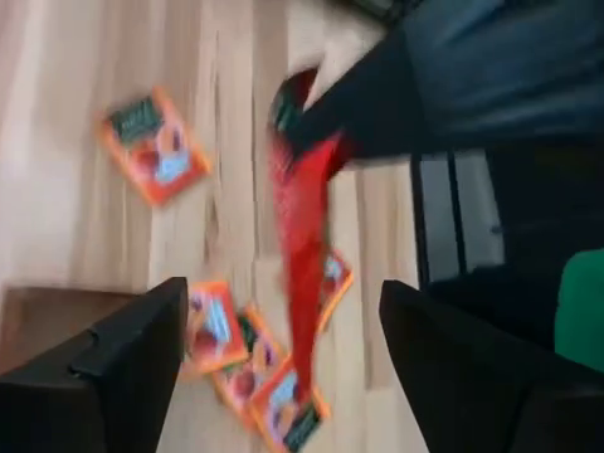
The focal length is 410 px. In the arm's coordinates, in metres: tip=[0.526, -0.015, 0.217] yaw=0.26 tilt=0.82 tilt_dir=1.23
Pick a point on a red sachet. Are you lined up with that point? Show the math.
Red sachet: at (301, 175)
Where the gripper would land if it went straight down: (293, 301)
Error right in the image ≈ -0.012 m
Error up in the image ≈ 0.026 m
Image right, in the arm's axes = (cos(yaw), sin(yaw)) = (cos(0.26), sin(0.26)) = (0.966, 0.257)
Image up, in the arm's axes = (-sin(yaw), cos(yaw)) = (-0.257, 0.966)
Move = error right · image right + error up · image up = -0.012 · (0.966, 0.257) + 0.026 · (-0.257, 0.966) = (-0.018, 0.022) m
Goal = tip + move = (0.526, -0.015) + (-0.018, 0.022) = (0.508, 0.007) m
Distance to move = √((-0.018)² + 0.022²) = 0.028 m
Lined up (within 0.02 m)? 0.028 ≥ 0.02, so no
